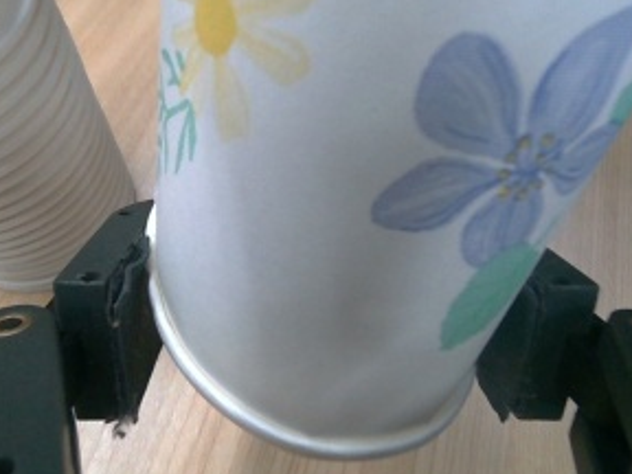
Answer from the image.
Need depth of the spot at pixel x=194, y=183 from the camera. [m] 0.06 m
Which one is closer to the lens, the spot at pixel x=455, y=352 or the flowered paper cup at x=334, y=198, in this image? the flowered paper cup at x=334, y=198
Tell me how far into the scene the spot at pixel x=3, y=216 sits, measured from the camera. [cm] 12 cm
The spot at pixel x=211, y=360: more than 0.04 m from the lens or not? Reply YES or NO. YES
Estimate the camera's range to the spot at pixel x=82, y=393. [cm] 8 cm
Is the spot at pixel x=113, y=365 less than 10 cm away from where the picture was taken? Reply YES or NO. YES
